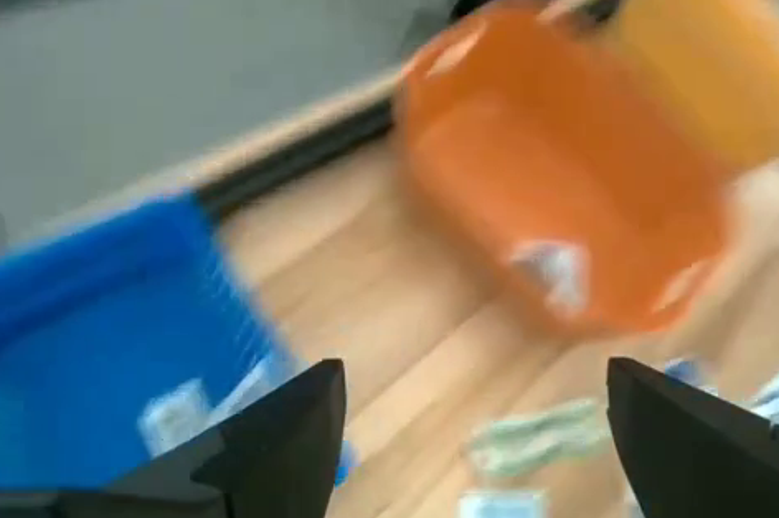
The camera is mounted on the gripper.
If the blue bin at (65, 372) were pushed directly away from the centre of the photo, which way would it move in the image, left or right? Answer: left
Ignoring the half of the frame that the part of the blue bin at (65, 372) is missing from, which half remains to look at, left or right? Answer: left
